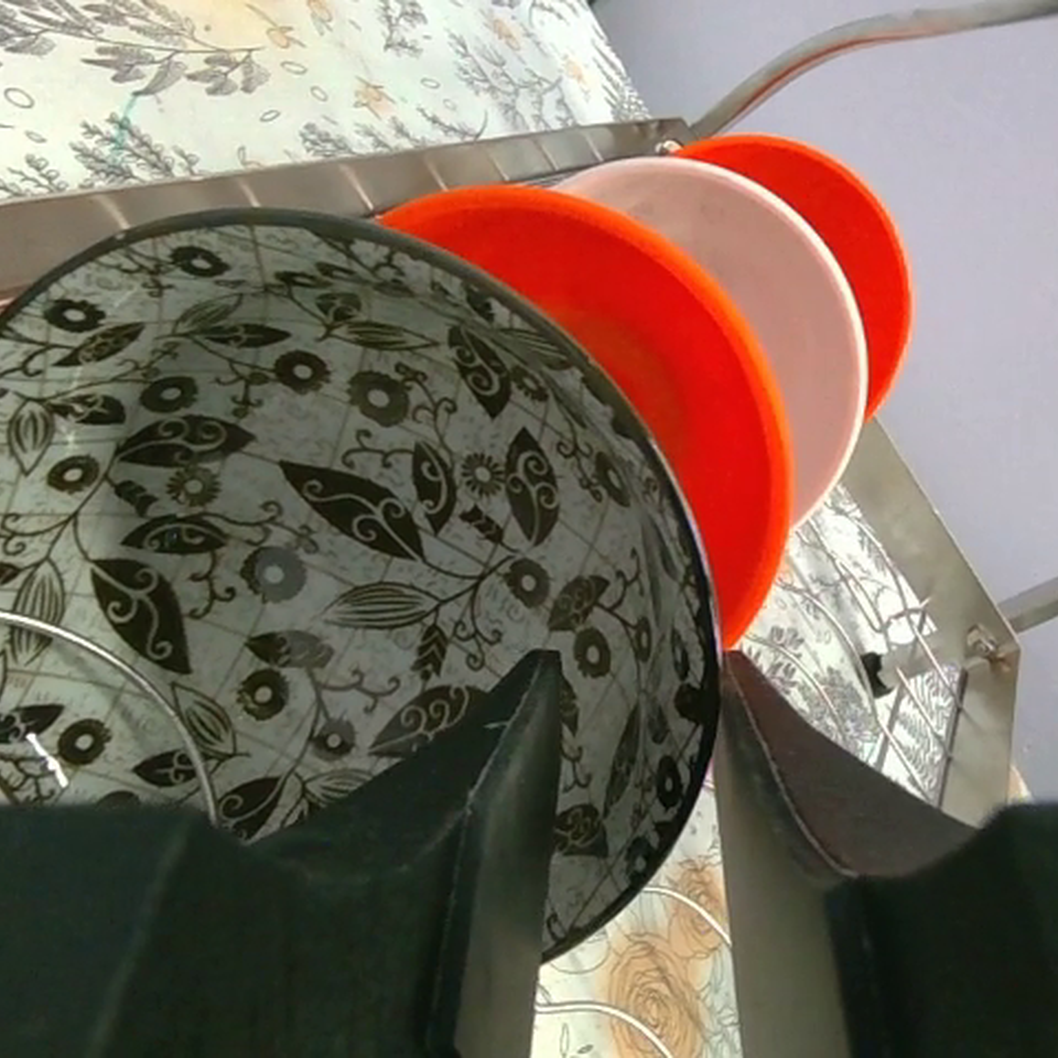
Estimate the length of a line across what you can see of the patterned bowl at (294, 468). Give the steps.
Physical size: about 11.0 cm
Edges: (40, 281), (683, 821)
Size in pixels = sqrt((683 - 40)^2 + (821 - 281)^2) = 840 px
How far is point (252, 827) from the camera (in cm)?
16.5
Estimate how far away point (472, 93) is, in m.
0.427
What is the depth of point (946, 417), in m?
0.618
